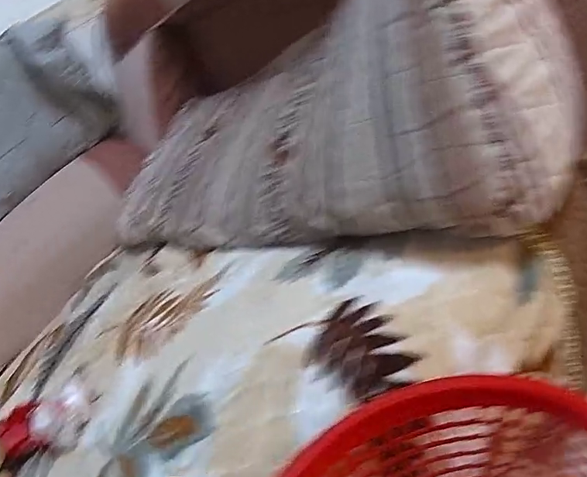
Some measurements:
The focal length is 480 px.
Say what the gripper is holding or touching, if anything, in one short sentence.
No gripper is clearly visible, so nothing can be seen being held or touched by it.
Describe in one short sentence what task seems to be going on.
The task isn't clear, but it may involve tidying items into the red plastic basket.
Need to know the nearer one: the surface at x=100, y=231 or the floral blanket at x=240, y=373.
the floral blanket at x=240, y=373
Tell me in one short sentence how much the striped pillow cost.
The photo can't show what the striped pillow cost, so I can't tell.
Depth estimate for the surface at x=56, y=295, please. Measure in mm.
810 millimetres
